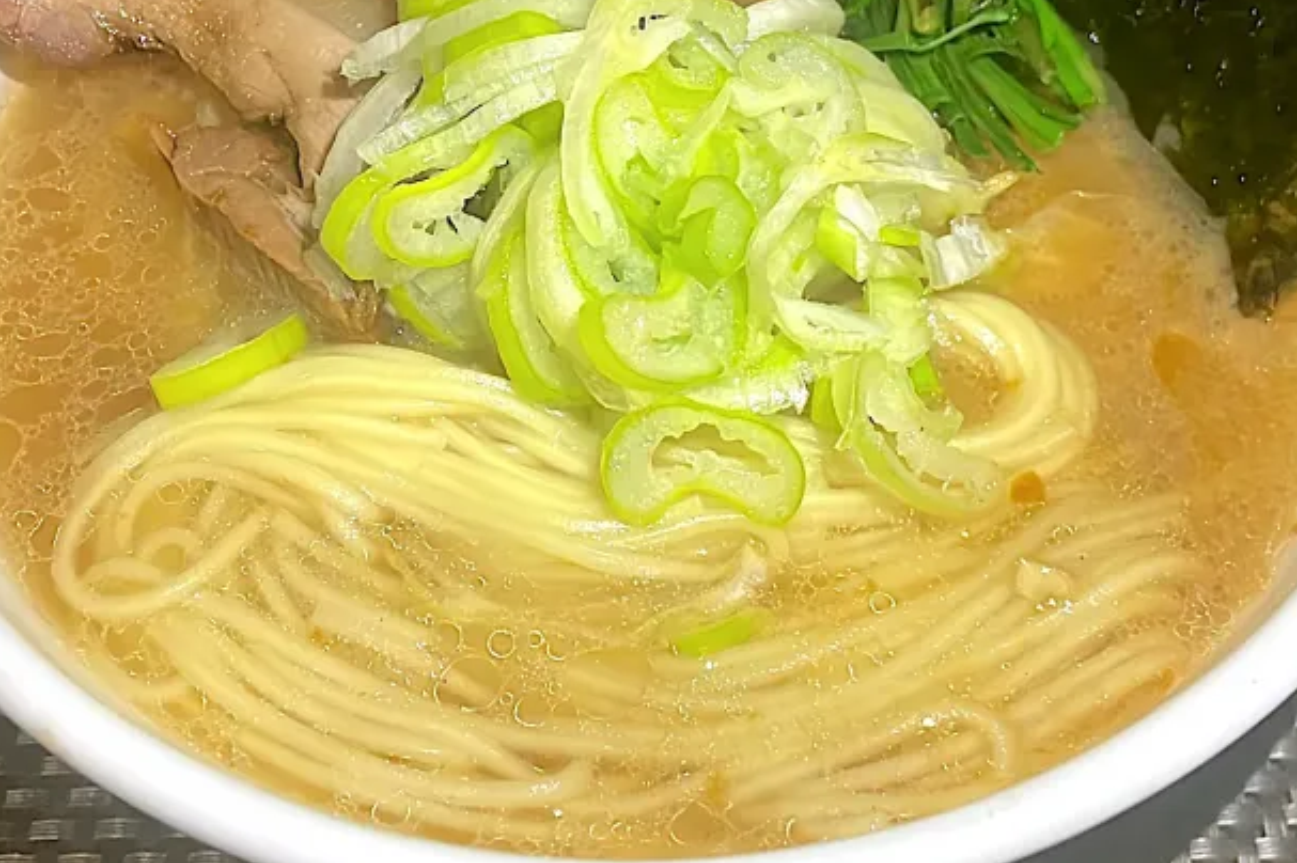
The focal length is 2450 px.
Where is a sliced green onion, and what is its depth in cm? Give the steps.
Location: (699, 464)
Endpoints: (603, 456), (804, 473)
Apparent size = sqrt((804 - 603)^2 + (473 - 456)^2) = 202 px
Physical size: about 2.5 cm
Depth = focal length * physical size / apparent size = 2450 * 2.5 / 202 = 30.3 cm
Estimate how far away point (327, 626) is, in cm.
30.1
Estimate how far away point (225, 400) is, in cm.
31.6
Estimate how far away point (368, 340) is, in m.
0.323
